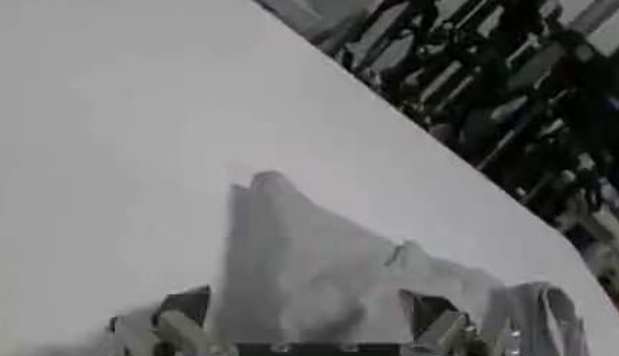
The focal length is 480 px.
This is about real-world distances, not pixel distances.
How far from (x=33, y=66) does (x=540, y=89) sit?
1446 millimetres

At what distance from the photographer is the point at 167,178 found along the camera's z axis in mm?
263

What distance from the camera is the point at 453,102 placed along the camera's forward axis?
148.1cm

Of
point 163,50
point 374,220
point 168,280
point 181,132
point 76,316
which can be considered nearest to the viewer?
point 76,316

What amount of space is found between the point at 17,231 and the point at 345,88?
44.9 cm

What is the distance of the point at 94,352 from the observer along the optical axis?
0.172 m

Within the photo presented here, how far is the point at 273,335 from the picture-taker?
0.241m

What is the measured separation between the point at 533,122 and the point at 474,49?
357 millimetres

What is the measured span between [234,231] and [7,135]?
0.413 ft

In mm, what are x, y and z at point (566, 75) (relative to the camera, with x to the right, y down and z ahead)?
(722, -289, 1385)

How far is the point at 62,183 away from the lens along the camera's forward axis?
0.692 ft

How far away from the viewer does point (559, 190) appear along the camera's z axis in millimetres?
1536

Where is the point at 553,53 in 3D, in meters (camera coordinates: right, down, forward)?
(0.718, -0.366, 1.449)

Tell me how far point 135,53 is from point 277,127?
0.417 ft

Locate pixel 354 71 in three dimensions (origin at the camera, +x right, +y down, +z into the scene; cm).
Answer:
(10.3, -25.2, 113.3)

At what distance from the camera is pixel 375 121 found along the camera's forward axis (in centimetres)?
57.7

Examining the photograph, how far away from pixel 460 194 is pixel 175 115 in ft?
1.408

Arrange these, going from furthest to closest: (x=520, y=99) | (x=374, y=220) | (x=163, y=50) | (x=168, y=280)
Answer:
(x=520, y=99), (x=374, y=220), (x=163, y=50), (x=168, y=280)

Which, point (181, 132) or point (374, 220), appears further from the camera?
point (374, 220)

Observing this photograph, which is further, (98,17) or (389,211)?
(389,211)

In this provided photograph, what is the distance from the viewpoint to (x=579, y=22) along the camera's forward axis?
180.8 cm

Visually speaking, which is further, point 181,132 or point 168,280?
point 181,132

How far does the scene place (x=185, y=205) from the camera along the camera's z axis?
10.19 inches
